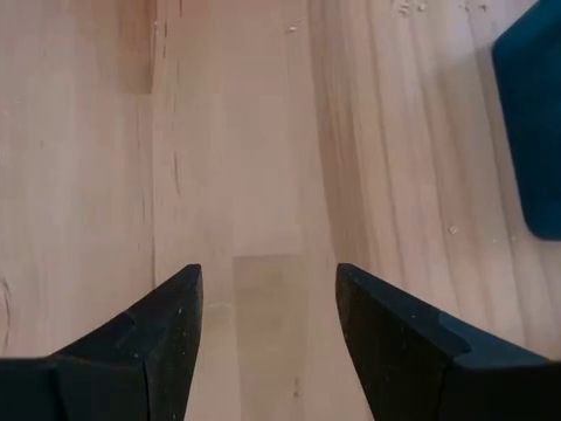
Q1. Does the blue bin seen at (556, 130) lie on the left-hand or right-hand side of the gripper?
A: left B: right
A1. B

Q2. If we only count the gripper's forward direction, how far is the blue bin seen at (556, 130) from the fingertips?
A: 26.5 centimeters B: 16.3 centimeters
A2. B

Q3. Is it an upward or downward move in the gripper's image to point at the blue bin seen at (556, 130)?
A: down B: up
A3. B

